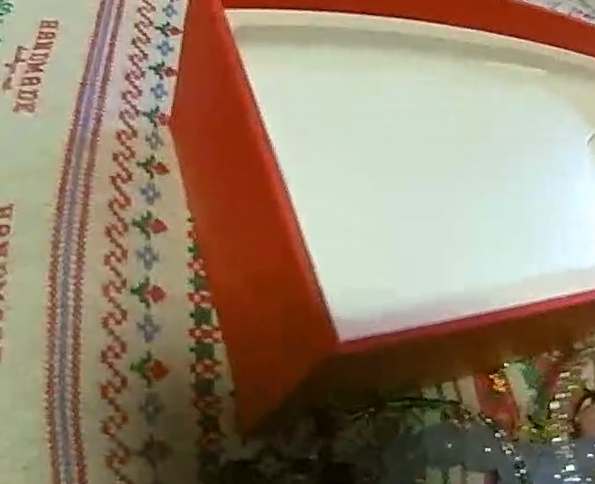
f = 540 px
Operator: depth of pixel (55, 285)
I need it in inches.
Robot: 4.8 inches from the camera.
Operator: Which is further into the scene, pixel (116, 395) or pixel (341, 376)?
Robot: I think pixel (116, 395).
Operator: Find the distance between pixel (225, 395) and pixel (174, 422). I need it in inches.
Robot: Roughly 0.5 inches in a straight line.
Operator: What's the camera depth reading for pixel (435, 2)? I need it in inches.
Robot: Looks like 5.5 inches.
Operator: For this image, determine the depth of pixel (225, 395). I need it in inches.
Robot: I'd estimate 4.8 inches.
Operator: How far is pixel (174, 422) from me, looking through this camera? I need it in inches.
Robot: Maybe 4.5 inches.
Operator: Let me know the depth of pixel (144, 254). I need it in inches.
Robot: Roughly 5.2 inches.
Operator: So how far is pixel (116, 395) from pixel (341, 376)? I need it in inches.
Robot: Around 2.2 inches.
